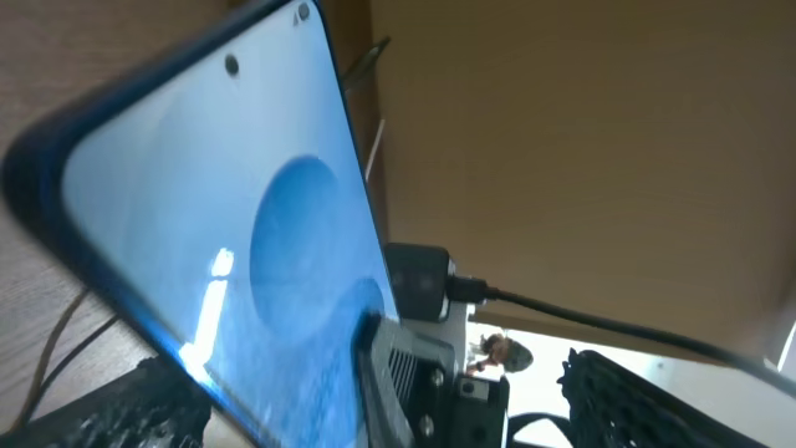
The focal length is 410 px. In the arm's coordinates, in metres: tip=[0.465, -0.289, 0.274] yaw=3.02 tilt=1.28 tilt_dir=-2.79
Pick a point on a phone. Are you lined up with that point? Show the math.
Phone: at (183, 184)
Spot straight below the gripper: (311, 356)
Gap right in the image ≈ -0.044 m
Gap up in the image ≈ 0.039 m
Image right, in the arm's axes = (cos(yaw), sin(yaw)) = (cos(3.02), sin(3.02)) = (-0.993, 0.121)
Image up, in the arm's axes = (-sin(yaw), cos(yaw)) = (-0.121, -0.993)
Move = gap right × image right + gap up × image up = -0.044 × (-0.993, 0.121) + 0.039 × (-0.121, -0.993) = (0.039, -0.044) m
Target = tip + move = (0.465, -0.289) + (0.039, -0.044) = (0.504, -0.333) m
Length of the move = √(0.039² + (-0.044)²) = 0.059 m
Lined up (within 0.02 m)? 0.059 ≥ 0.02, so no
